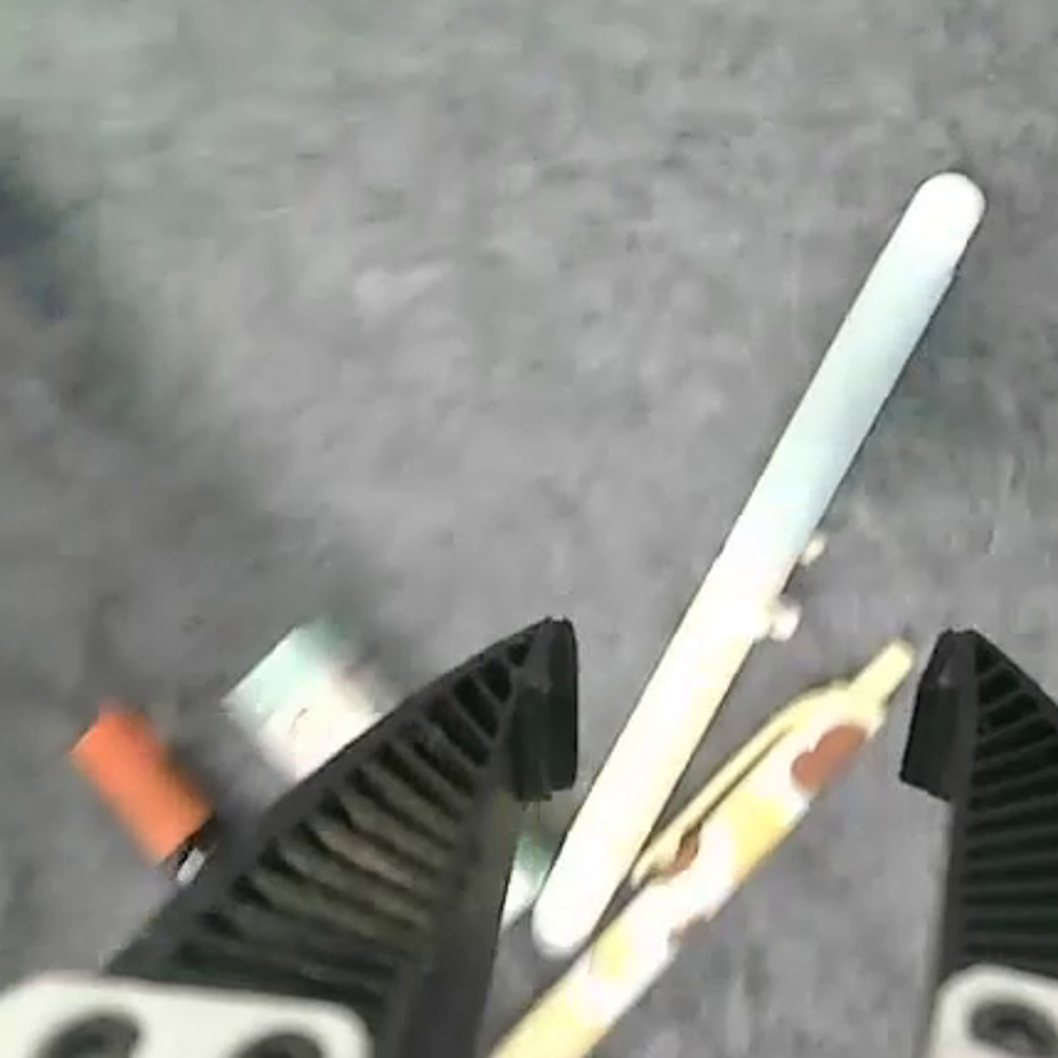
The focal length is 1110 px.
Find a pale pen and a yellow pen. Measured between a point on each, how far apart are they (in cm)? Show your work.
Pale pen: at (780, 514), depth ≈ 19.2 cm
Yellow pen: at (713, 849), depth ≈ 18.4 cm
Gap across the image ≈ 5.6 cm
Depth gap = 19.2 - 18.4 = 0.8 cm
Total distance = √(gap across the image² + depth gap²) = √(5.6² + 0.8²) = 5.7 cm
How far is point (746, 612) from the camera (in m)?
0.187
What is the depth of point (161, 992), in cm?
7.5
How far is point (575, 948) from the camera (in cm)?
19.4
